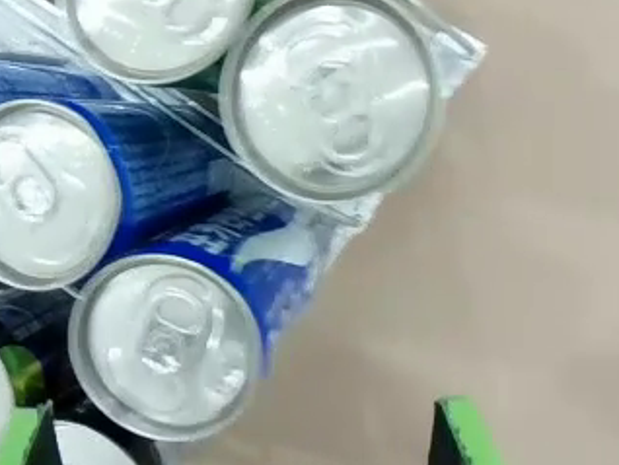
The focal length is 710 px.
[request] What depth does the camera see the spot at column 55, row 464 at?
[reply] Approximately 13.7 cm
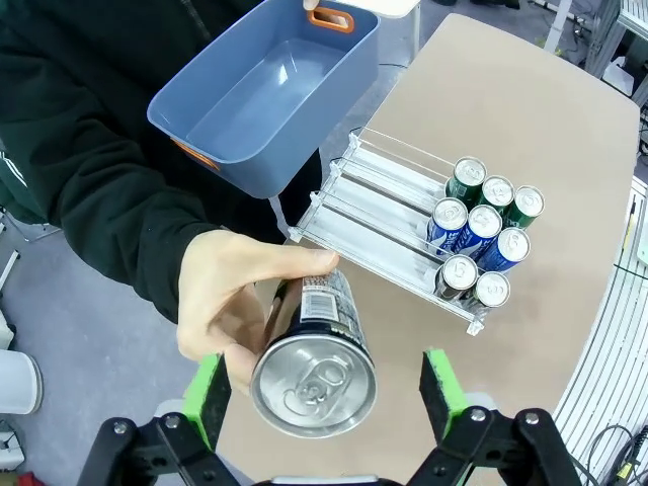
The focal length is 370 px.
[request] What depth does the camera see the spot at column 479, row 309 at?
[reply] Approximately 53.2 cm
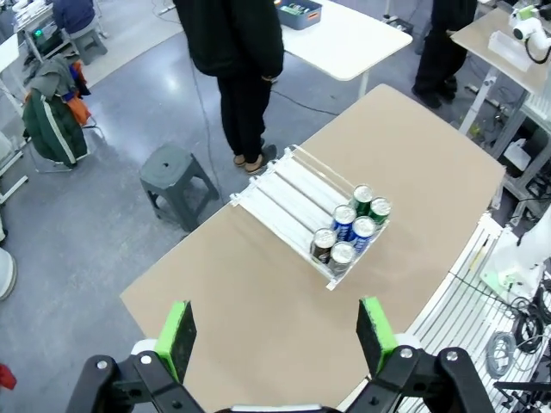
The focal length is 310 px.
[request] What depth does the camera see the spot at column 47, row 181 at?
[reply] Approximately 208.7 cm
